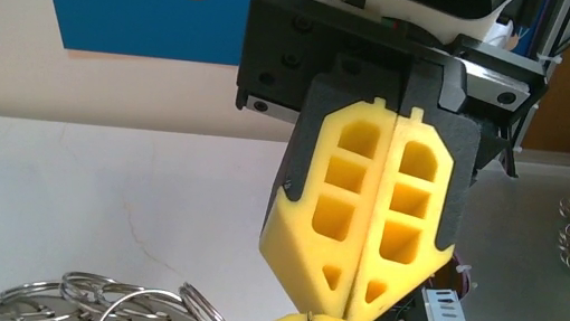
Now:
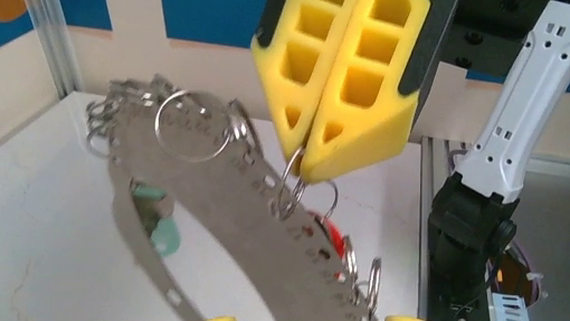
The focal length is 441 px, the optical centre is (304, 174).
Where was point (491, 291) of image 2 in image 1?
[425, 288]
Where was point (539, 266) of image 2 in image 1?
[466, 258]
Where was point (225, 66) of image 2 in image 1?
[133, 78]
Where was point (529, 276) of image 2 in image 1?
[458, 269]
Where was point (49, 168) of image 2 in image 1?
out of view
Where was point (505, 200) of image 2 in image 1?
moved
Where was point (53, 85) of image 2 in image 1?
out of view
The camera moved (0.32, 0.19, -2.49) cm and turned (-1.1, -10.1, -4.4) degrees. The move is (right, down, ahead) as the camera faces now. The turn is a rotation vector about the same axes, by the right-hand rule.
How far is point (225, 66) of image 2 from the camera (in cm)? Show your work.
Same point in image 1: (133, 78)
Lens distortion: small
With the camera's turn undone = (133, 78) rotated by (1.1, 10.1, 4.4) degrees = (225, 65)
Disparity in y = 65 − 66 = -1 px, too small to triangulate
Depth by eye ≈ 82.5 cm
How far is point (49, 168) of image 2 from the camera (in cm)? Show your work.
Same point in image 1: out of view, so can't triangulate
Depth by eye ≈ 70.4 cm
